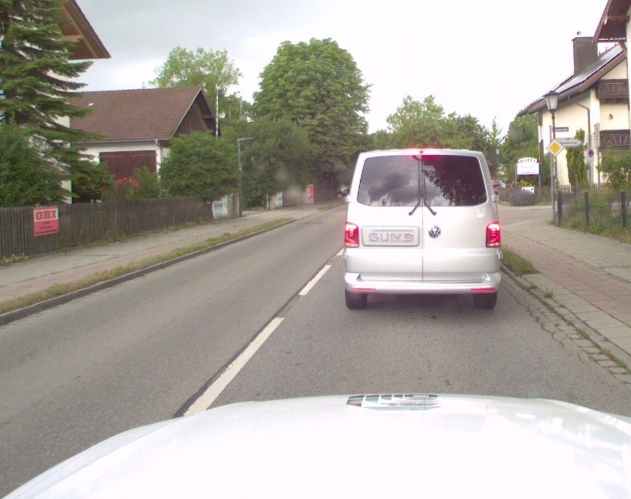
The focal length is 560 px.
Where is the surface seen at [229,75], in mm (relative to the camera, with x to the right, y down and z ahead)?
(-6772, -14008, 45066)

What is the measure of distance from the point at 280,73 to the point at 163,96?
1041cm

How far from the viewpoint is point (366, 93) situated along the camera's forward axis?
48.7 meters

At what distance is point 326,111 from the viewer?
47.0 meters

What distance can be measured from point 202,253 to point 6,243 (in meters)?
3.83

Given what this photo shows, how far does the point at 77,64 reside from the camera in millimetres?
14363

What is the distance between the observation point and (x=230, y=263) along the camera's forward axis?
37.7 feet

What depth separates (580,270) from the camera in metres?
8.79

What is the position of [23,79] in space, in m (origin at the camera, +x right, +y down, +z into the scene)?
(-6.73, -3.99, 13.62)

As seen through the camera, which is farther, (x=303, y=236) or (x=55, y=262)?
(x=303, y=236)

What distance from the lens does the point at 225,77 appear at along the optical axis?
148 ft

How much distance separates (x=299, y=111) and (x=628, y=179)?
3583 cm

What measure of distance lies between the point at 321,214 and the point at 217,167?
8960 millimetres

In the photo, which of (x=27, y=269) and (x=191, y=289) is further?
(x=27, y=269)

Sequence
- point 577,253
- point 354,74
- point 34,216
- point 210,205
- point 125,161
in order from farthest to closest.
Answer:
1. point 354,74
2. point 125,161
3. point 210,205
4. point 34,216
5. point 577,253

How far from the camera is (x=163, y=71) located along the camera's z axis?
4438 centimetres

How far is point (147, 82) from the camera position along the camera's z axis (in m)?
47.5

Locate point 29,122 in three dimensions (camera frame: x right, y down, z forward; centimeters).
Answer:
(-678, -310, 1415)

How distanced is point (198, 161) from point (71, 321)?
16126mm

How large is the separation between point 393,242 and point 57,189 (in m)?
10.5

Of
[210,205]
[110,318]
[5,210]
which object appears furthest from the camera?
[210,205]

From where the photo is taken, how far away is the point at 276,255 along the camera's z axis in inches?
502

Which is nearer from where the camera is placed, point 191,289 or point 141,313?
point 141,313
